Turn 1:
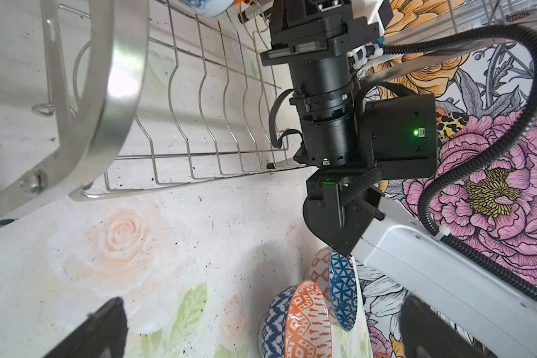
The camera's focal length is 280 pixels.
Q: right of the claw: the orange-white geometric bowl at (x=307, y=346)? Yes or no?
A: Yes
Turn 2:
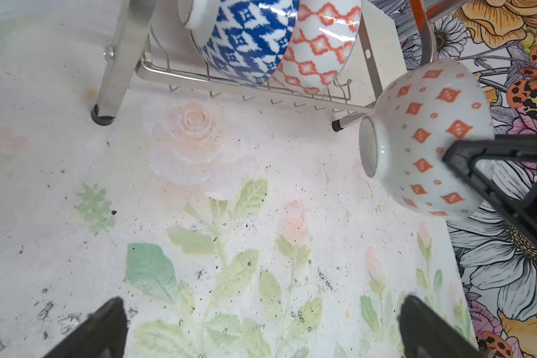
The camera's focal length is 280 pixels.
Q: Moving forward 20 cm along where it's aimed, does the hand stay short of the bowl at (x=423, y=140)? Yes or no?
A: No
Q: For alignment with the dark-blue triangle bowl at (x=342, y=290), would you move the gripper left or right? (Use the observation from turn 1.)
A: right
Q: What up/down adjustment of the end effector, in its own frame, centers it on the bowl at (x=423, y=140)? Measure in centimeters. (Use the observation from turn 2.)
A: 1.5 up
